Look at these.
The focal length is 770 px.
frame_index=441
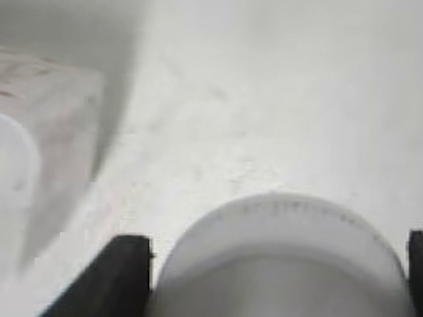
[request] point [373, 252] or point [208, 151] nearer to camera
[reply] point [373, 252]
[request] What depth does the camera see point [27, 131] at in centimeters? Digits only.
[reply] 20.8
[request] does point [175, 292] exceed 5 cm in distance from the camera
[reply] Yes
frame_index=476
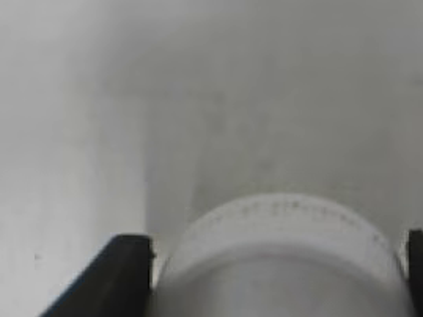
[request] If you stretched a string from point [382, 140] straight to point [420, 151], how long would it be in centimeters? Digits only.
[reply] 0.6
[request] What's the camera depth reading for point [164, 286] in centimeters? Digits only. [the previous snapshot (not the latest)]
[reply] 10.6
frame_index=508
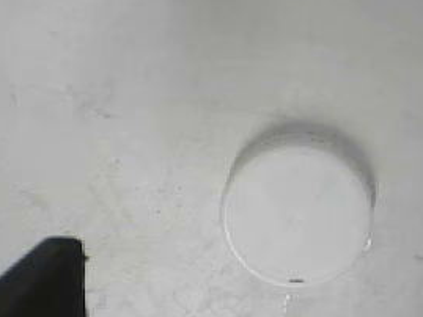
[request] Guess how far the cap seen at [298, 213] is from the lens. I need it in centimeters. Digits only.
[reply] 20.2
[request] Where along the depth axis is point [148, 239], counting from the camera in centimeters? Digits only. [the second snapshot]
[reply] 11.6
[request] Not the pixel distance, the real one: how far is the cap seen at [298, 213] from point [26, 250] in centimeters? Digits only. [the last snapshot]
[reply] 7.5
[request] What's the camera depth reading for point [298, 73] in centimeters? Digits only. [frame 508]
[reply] 19.3
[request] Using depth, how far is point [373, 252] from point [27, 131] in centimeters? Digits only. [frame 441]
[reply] 12.7
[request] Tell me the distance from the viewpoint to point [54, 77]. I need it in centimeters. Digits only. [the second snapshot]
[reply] 12.5
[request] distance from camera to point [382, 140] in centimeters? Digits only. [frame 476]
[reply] 12.2
